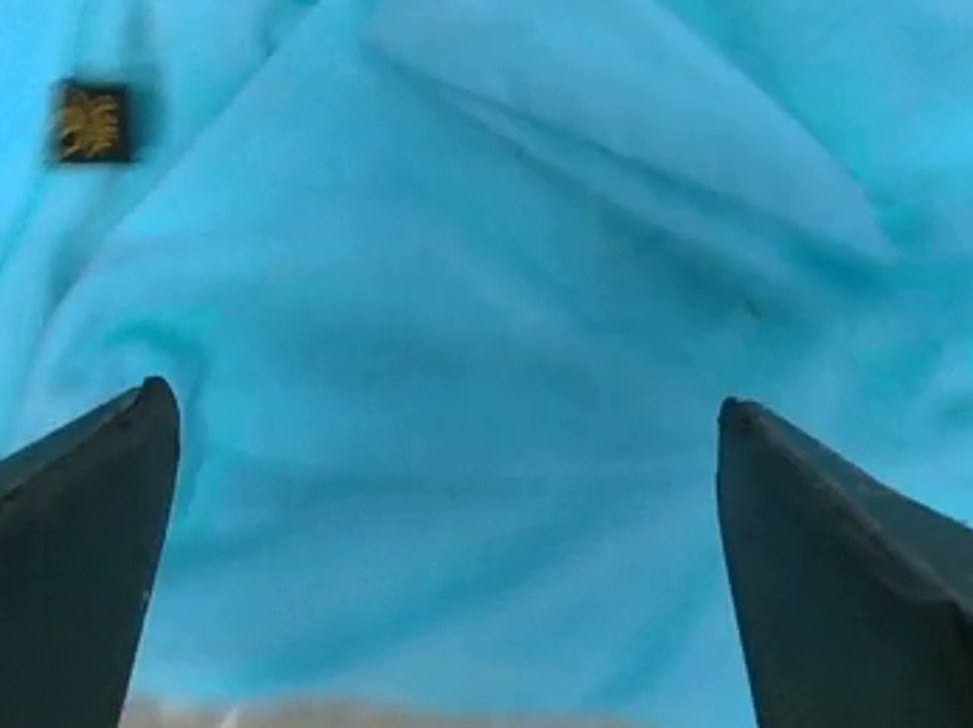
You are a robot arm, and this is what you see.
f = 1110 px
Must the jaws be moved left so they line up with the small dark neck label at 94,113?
yep
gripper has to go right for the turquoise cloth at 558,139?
yep
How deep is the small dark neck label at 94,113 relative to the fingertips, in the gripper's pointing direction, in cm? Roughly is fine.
8 centimetres
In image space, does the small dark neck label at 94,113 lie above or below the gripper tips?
above
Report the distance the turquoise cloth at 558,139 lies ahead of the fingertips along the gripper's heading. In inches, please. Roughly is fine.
3 inches
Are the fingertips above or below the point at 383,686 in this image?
above
